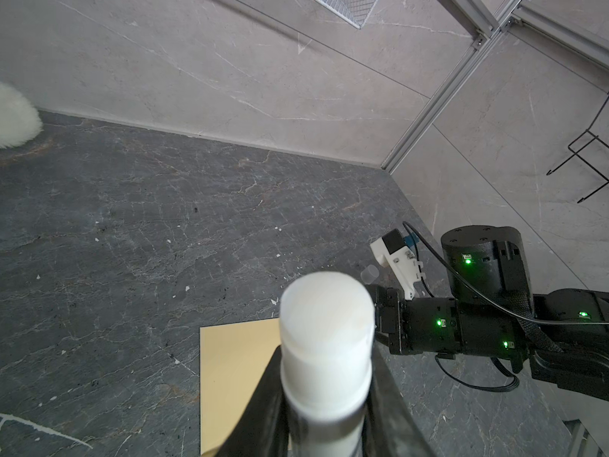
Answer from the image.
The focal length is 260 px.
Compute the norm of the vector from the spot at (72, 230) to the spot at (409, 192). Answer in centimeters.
78.9 centimeters
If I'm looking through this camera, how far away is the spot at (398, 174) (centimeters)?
83.5 centimeters
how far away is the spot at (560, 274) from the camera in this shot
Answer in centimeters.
50.7 centimeters
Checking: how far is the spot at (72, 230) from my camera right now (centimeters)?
32.1 centimeters
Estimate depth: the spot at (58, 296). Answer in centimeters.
28.0 centimeters
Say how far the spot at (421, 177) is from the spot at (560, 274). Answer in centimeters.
40.4 centimeters
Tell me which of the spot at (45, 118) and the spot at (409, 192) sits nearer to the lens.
The spot at (45, 118)
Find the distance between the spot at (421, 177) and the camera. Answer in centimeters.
76.9 centimeters
